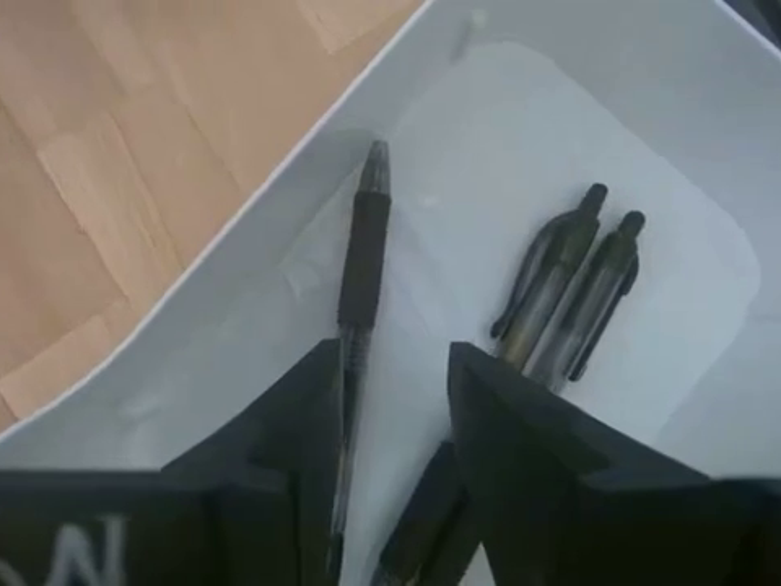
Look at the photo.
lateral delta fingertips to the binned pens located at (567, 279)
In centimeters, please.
right: 5.4cm
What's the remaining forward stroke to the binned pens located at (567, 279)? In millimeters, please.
52mm
